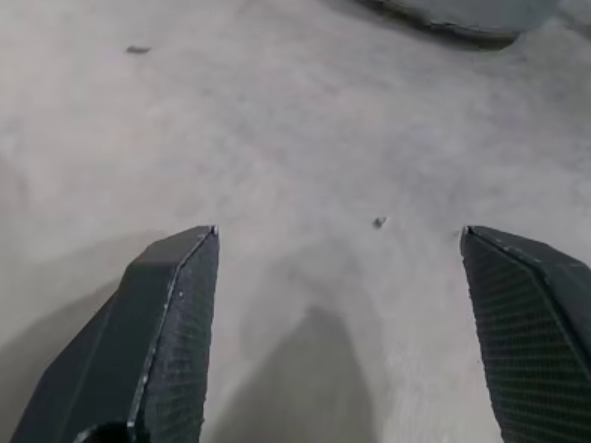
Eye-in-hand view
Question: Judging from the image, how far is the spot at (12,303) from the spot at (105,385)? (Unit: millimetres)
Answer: 53

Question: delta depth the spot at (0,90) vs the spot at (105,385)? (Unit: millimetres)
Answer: 75

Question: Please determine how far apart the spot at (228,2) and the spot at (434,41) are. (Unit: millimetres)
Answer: 74

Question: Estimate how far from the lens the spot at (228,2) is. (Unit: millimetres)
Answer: 185

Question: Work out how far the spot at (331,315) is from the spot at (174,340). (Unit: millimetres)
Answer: 49

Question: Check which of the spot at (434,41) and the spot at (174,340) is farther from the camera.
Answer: spot at (434,41)

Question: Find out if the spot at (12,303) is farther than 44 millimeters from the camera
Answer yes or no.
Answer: yes

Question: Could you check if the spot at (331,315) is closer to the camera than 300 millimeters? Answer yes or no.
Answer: yes

